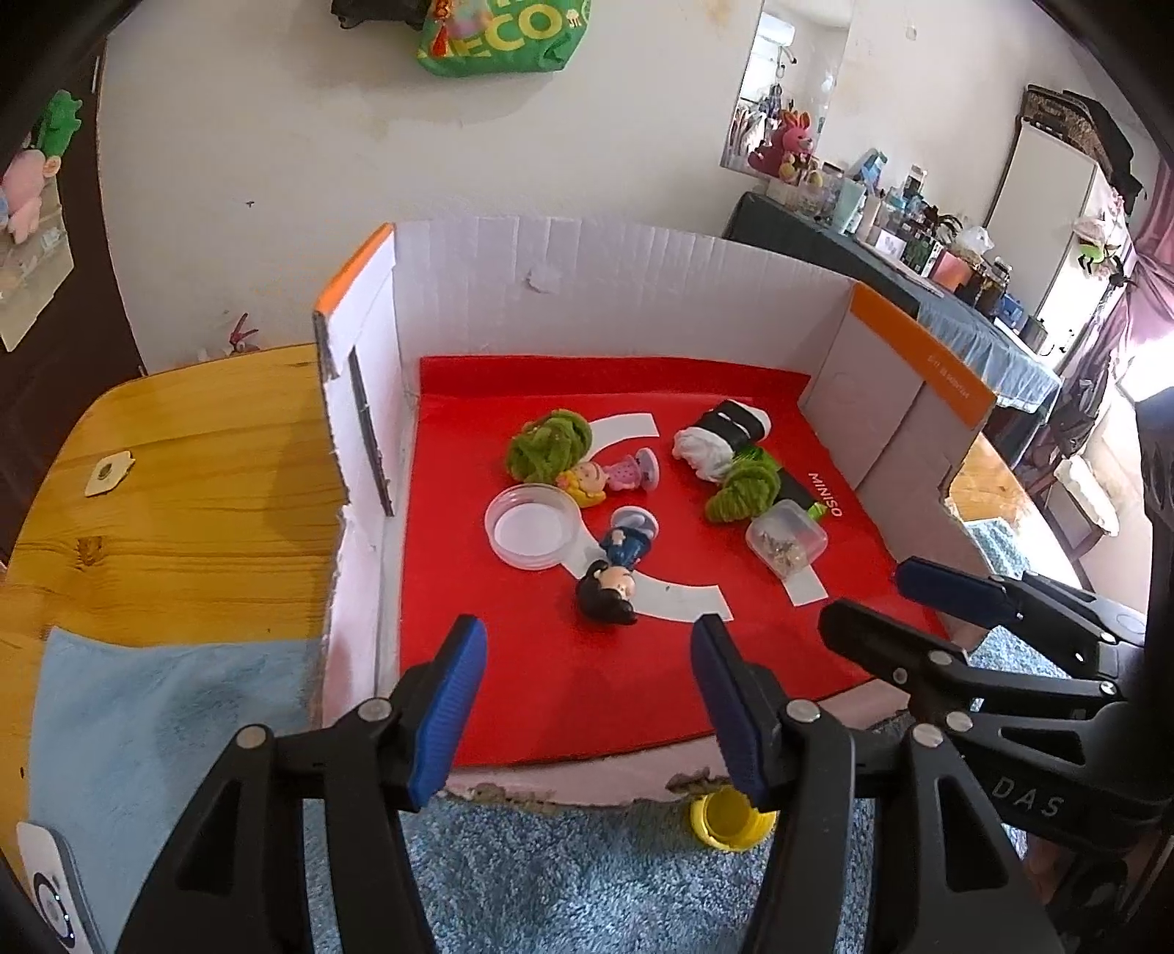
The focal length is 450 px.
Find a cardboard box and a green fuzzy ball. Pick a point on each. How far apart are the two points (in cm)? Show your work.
Cardboard box: at (899, 412), depth ≈ 21.1 cm
Green fuzzy ball: at (552, 442), depth ≈ 19.7 cm
Offset in the image plane ≈ 19.8 cm
Depth offset = 21.1 - 19.7 = 1.4 cm
Straight-line distance = √(offset in the image plane² + depth offset²) = √(19.8² + 1.4²) = 19.8 cm
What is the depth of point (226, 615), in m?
0.150
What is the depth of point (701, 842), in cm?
12.3
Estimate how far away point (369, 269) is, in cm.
13.6
